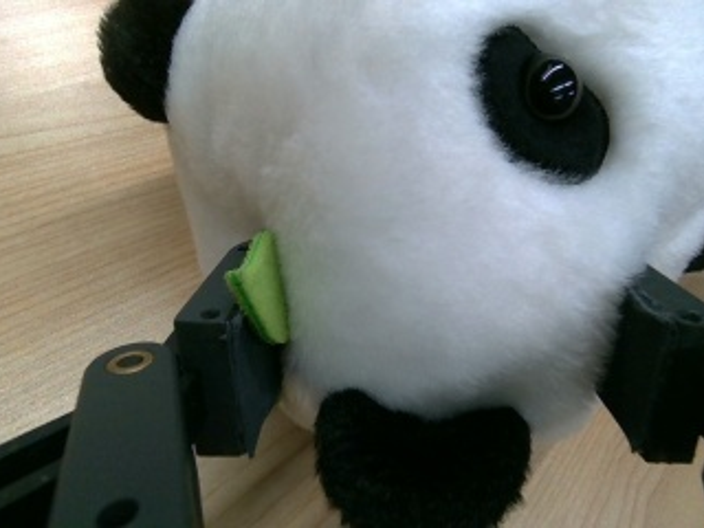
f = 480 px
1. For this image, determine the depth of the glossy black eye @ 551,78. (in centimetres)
about 8 centimeters
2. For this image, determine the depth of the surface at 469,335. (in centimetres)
about 8 centimeters
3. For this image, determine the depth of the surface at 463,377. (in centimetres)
about 8 centimeters
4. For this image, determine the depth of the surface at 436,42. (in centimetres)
about 8 centimeters
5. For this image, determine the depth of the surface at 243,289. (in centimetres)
about 7 centimeters
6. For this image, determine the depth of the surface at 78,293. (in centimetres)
about 13 centimeters
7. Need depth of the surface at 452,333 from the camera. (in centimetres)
about 8 centimeters
